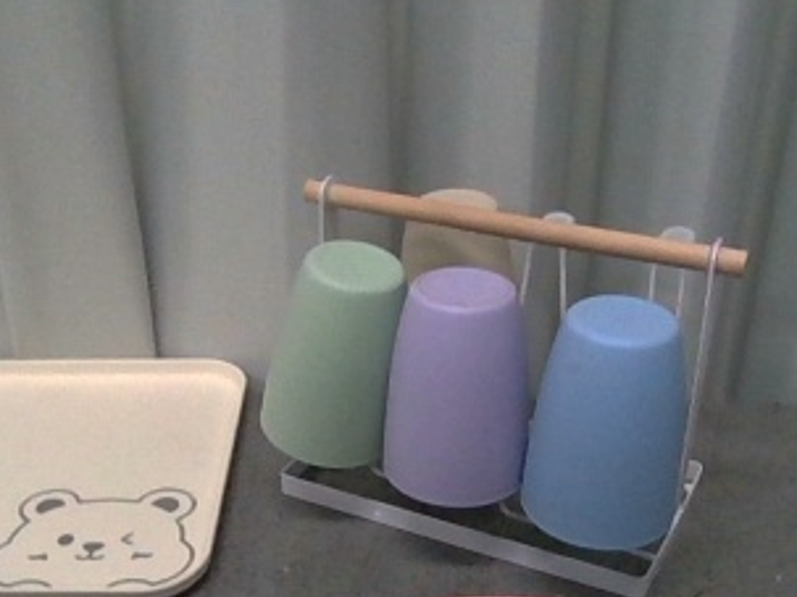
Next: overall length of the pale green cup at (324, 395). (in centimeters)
12.1
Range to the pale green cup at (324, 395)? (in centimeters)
56.0
